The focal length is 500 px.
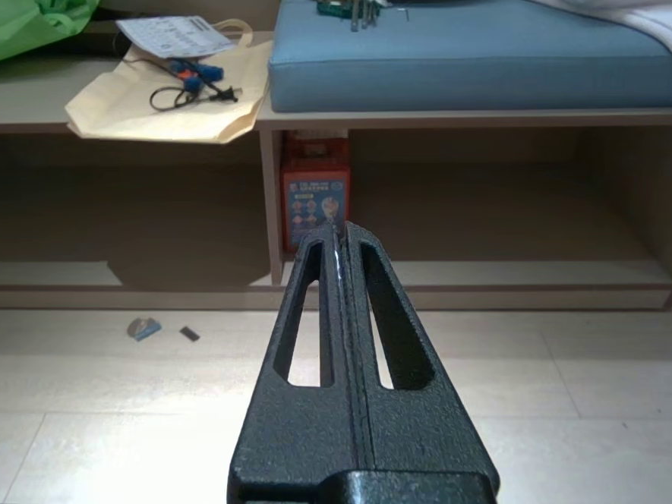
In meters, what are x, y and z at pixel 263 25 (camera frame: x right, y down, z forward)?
(-0.169, -0.527, 1.146)

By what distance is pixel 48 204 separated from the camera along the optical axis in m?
1.17

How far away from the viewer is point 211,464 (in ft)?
2.51

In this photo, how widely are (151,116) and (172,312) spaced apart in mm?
429

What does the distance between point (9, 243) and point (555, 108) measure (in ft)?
3.70

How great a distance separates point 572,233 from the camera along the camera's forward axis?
113.6cm

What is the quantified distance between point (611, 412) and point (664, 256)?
0.37 metres

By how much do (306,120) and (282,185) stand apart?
212 mm

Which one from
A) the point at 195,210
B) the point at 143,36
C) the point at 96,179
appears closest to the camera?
the point at 143,36

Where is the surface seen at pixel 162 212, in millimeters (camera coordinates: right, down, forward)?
(-415, -95, 1158)

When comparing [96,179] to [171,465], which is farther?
[96,179]

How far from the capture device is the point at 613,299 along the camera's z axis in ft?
3.42

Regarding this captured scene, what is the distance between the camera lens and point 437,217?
117.0 centimetres

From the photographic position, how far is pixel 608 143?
48.57 inches

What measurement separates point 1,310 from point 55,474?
1.444 ft

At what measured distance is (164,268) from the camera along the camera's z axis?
3.325ft

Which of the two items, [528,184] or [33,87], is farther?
[528,184]

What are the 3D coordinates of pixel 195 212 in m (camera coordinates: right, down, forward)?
(-0.335, -0.094, 1.161)

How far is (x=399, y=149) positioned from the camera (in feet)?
4.41

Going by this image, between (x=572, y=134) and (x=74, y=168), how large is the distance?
4.344ft

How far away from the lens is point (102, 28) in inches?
38.01

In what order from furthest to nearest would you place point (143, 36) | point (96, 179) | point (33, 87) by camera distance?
point (96, 179)
point (143, 36)
point (33, 87)

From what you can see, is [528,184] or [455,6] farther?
[528,184]
